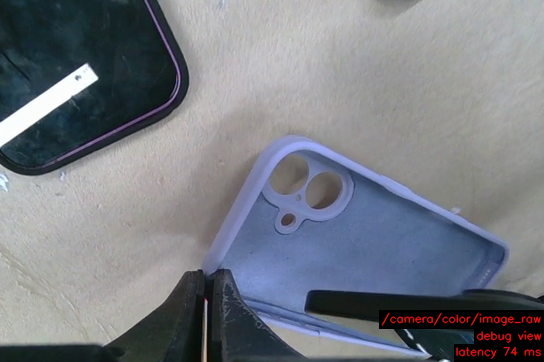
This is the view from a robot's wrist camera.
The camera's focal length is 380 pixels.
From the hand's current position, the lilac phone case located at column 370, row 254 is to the right.
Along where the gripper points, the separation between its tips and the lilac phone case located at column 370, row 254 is 2.5 centimeters.
